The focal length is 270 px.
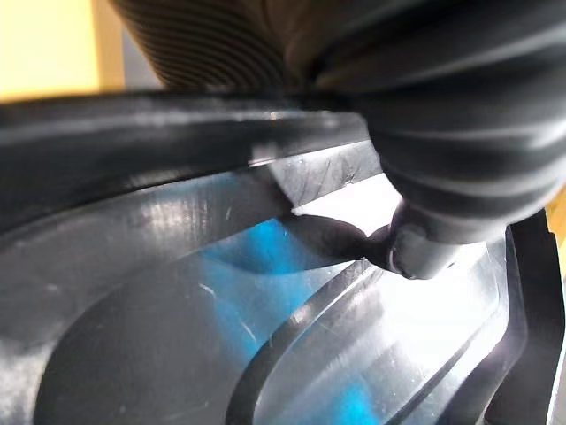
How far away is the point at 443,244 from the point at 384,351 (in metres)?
0.07

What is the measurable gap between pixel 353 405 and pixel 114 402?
3.85 inches

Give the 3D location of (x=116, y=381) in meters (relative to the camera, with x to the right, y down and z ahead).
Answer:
(-0.046, 0.043, 0.070)

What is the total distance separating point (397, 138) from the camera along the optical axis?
0.06 metres

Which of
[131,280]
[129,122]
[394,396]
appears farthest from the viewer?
[394,396]

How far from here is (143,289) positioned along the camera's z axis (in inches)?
2.80

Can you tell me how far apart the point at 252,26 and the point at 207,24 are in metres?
0.02

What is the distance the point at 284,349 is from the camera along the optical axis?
0.318ft

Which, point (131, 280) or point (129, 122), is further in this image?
point (131, 280)

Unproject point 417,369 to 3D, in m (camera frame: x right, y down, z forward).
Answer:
(0.065, 0.077, 0.136)

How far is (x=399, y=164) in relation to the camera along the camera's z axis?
2.41 inches

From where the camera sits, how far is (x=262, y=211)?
79 mm

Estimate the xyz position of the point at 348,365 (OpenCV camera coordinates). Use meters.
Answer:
(0.024, 0.063, 0.115)

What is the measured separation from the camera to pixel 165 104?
0.05m

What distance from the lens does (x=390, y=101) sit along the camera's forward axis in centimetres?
5.2

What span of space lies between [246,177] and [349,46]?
38 mm

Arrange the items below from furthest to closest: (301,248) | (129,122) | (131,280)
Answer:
(301,248)
(131,280)
(129,122)

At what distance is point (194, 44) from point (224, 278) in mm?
76

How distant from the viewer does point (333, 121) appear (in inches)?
2.79

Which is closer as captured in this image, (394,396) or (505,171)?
(505,171)

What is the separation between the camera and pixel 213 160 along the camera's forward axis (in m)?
0.06

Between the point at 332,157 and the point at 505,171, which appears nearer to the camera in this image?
the point at 505,171

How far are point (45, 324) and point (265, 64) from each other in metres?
0.09
